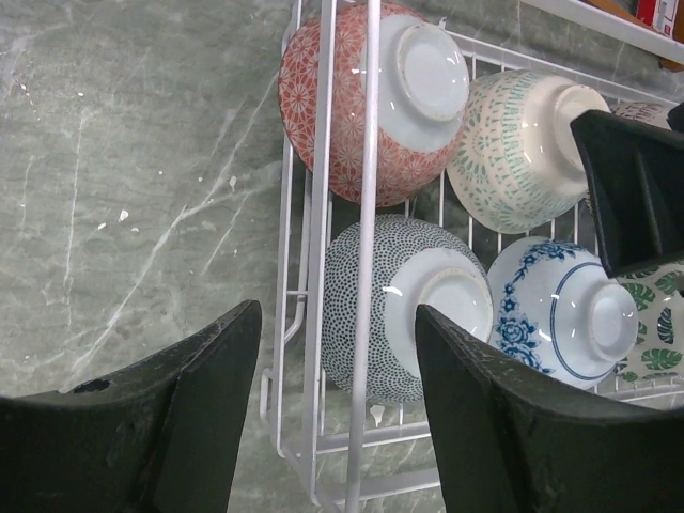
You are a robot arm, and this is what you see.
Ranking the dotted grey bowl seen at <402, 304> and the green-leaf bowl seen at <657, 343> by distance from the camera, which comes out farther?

the green-leaf bowl

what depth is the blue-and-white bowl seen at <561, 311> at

about 255 mm

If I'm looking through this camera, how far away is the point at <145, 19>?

about 250 mm

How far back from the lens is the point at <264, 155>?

about 277 mm

